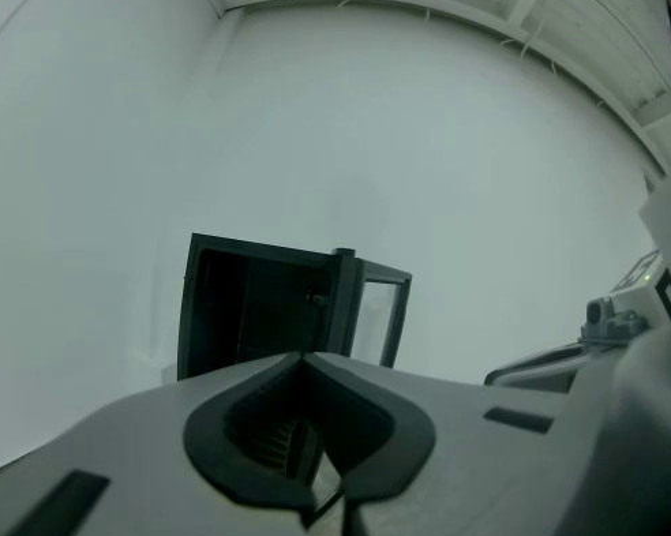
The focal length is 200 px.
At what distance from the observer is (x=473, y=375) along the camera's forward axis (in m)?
0.842

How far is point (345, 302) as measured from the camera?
0.378 m

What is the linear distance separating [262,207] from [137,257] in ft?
2.162

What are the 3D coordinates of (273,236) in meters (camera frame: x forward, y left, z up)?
(0.781, 0.244, 0.125)

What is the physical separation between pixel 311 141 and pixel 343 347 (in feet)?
2.631

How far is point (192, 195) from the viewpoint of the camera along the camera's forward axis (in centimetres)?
73.4

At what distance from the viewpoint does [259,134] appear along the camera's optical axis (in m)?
0.760

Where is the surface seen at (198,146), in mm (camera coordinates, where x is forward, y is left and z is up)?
(725, 613, 562)

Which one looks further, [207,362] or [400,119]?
[400,119]

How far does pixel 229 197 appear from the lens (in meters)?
0.757

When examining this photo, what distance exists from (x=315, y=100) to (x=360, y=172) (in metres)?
0.418

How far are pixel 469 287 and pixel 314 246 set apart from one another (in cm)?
68.4

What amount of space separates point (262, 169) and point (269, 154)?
74 millimetres

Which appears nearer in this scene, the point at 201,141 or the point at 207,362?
the point at 207,362

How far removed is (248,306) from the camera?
0.693 meters

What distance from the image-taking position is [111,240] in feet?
1.771

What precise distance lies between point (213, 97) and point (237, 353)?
1.206 metres

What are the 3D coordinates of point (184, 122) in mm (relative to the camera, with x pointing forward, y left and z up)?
(704, 714, 722)

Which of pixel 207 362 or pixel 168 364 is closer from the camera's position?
pixel 207 362

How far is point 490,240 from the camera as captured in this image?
83.5cm

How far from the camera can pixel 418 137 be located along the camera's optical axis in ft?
2.637
